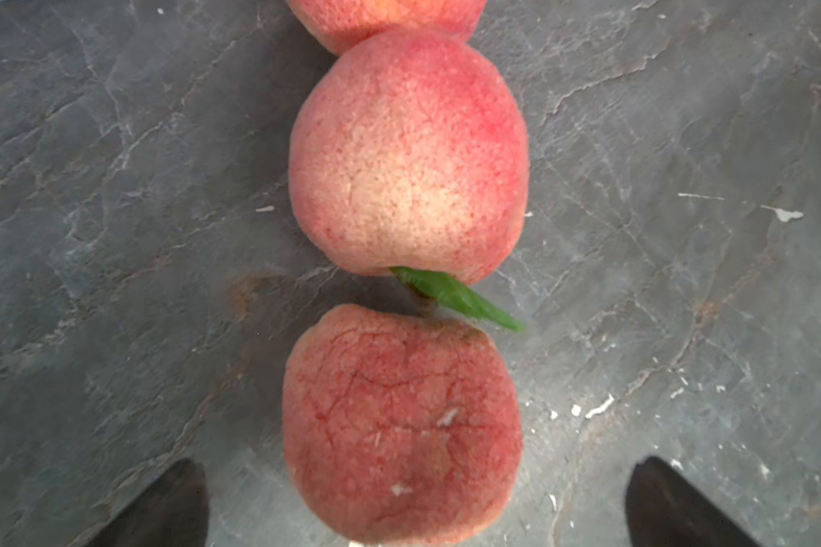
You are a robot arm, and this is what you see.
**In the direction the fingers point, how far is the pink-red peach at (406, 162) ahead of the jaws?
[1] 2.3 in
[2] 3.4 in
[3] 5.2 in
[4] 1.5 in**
4

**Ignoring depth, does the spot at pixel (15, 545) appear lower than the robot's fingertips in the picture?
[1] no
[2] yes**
2

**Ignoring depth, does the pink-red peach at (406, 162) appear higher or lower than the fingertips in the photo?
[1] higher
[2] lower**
1

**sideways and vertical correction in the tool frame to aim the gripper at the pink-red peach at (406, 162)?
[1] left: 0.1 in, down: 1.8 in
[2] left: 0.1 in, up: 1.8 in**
2

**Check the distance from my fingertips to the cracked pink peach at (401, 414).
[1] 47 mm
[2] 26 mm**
2

